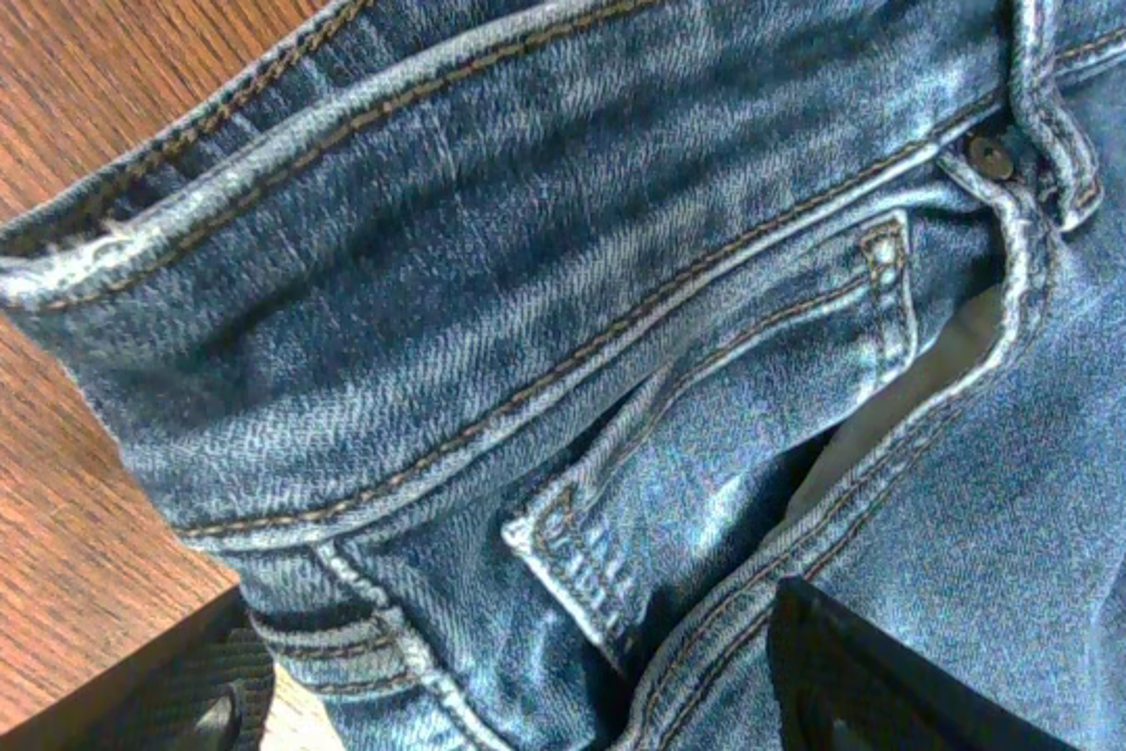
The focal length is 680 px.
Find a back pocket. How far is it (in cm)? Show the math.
Location: (651, 518)
Opposite edges: (568, 613), (902, 215)
Span in pixels = sqrt((902 - 568)**2 + (613 - 215)**2) = 520 px
True span ~ 8.0 cm
Distance from the camera = focal length * true span / span in pixels = 680 * 8.0 / 520 = 10.5 cm
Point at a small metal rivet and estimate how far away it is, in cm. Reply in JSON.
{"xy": [989, 157], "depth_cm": 10.8}
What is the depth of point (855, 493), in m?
0.121
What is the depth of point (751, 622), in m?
0.116
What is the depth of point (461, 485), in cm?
7.2
